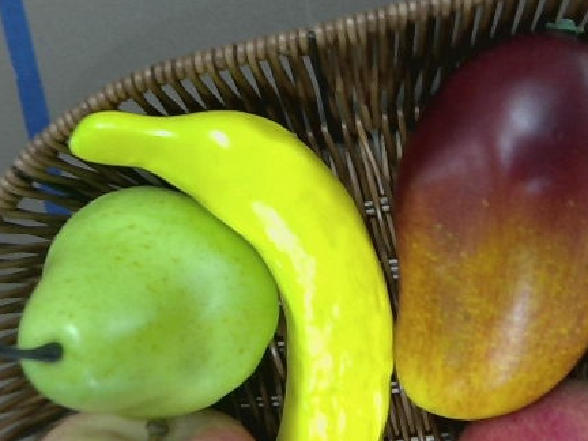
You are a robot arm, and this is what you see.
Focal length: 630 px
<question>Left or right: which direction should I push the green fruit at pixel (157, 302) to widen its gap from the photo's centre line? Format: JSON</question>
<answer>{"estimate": "left"}</answer>
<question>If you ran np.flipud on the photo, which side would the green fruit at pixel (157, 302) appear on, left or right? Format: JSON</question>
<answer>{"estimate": "left"}</answer>
